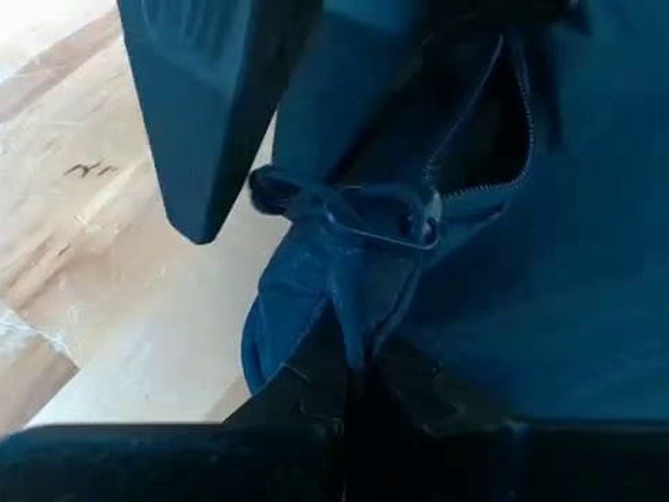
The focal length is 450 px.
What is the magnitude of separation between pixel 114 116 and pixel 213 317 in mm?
92

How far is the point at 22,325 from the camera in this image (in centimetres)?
15.7

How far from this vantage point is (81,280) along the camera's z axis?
0.166 metres

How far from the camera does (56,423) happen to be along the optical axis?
15.9 centimetres

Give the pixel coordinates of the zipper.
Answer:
(432,215)

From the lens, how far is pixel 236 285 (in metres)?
0.183

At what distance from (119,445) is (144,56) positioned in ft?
0.209

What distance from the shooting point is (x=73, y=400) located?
157 mm

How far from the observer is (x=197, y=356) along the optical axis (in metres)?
0.173

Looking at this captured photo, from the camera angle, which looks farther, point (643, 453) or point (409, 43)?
point (409, 43)

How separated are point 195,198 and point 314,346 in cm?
3.5

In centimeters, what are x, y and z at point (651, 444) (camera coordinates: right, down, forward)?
(2.4, 1.5, 3.6)

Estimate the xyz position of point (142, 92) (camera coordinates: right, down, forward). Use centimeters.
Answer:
(-3.4, -2.8, 7.7)

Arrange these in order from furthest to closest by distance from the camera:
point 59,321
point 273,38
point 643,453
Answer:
1. point 59,321
2. point 273,38
3. point 643,453

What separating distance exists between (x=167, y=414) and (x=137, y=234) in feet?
0.231

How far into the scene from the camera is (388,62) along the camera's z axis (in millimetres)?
101

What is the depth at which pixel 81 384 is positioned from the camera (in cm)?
15.9

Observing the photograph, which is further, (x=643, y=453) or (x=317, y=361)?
(x=317, y=361)
